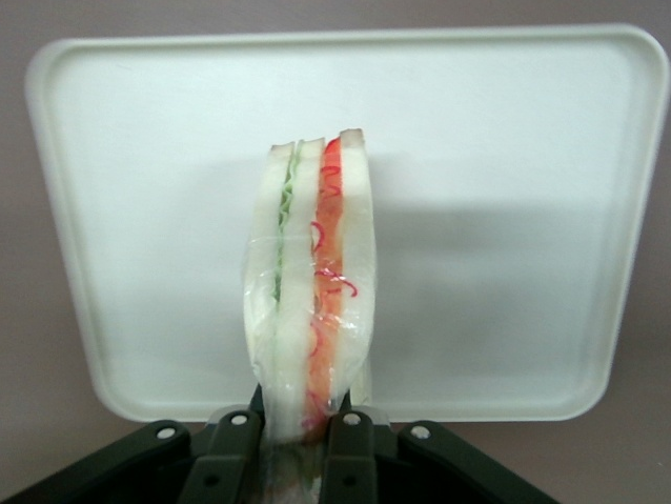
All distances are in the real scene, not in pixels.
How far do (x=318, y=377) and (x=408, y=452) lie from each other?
34 mm

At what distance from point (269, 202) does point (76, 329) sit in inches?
9.43

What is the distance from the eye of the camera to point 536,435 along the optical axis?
12.56 inches

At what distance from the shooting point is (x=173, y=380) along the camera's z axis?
0.314 m

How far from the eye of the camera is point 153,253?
28.4 centimetres

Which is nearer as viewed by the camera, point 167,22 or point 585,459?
point 167,22

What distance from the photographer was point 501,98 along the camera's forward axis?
249 mm

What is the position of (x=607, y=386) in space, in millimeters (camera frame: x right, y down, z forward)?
(206, 102, 305)

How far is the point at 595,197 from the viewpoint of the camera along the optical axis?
0.867 feet

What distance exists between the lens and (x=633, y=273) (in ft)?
0.914

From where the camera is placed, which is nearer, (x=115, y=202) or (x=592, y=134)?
(x=592, y=134)

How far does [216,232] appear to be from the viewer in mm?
279

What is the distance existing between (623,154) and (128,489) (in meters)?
0.305

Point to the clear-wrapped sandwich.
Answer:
(310, 283)

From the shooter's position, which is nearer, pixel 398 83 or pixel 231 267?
pixel 398 83

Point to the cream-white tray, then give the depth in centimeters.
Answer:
(493, 208), 26.9 centimeters

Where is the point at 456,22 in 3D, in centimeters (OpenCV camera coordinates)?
(7.1, -13.4, 23.8)

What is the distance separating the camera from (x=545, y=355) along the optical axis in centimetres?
29.8

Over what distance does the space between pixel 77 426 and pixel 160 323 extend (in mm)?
127
